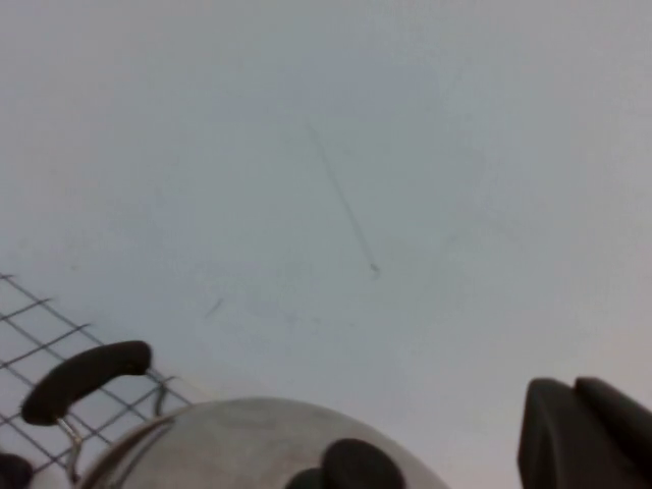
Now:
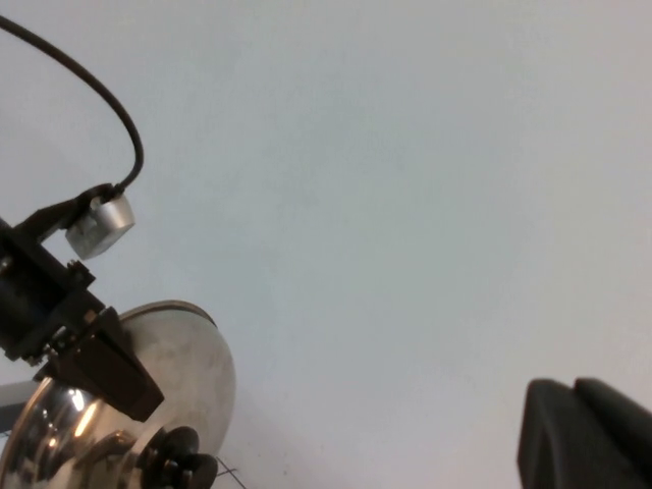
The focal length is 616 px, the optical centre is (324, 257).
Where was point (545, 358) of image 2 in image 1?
[319, 58]
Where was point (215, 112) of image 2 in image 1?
out of view
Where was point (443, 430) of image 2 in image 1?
[212, 172]
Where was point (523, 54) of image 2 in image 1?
out of view
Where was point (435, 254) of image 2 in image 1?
out of view
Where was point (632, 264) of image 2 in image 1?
out of view
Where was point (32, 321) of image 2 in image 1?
moved
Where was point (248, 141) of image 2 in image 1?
out of view
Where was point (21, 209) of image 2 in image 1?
out of view
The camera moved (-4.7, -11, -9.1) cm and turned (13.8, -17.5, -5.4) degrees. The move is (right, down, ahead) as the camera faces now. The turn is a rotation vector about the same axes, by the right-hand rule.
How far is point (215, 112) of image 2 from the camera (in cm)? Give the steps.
Same point in image 1: out of view, so can't triangulate
Estimated depth ≈ 71.7 cm
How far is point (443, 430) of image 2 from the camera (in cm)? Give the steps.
Same point in image 1: (212, 172)
Lens distortion: small
Without the rotation = (212, 172) rotated by (-13.8, 17.5, 5.4) degrees = (404, 321)
Shift in y = 321 - 430 = -109 px
Pixels from centre = 321 - 257 = 64 px
Depth = (focal length · move down - pixels from centre · move ahead) / shift = (616 · (-11) - 64 · (-9.1)) / (-109) = (-6776 - (-582.4)) / (-109) = -6193.6 / (-109) = 56.8 cm
